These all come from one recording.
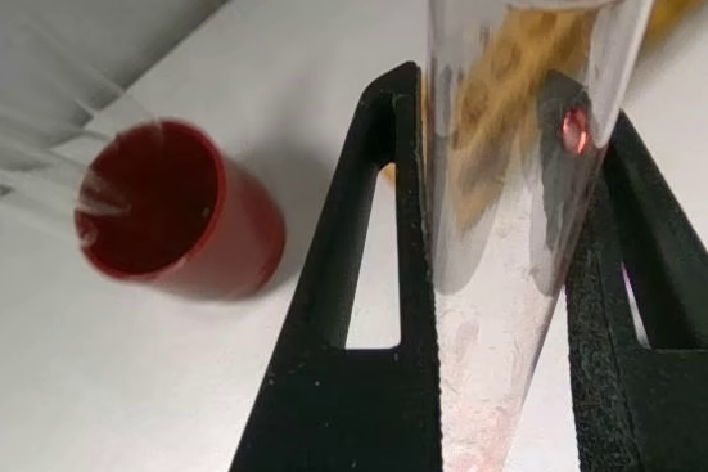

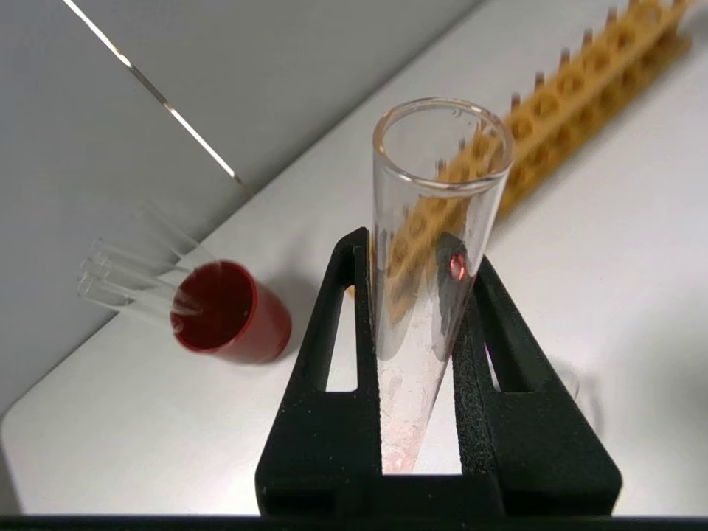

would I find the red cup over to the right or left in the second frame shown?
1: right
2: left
2
